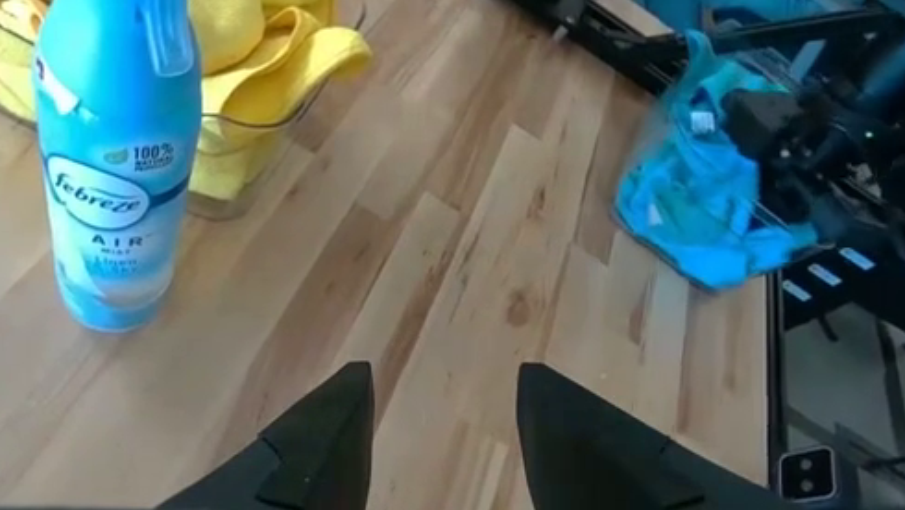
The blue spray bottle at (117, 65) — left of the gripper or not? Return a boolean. True
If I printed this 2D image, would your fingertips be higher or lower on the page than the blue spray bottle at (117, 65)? The fingertips are lower in the 2D image.
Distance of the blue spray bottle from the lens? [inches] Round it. The z-distance from the camera to the blue spray bottle is 7 inches.
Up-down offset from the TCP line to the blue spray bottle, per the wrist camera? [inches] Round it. On the wrist cam picture, the blue spray bottle is away from where the fingers aim, vertically, by 2 inches up.
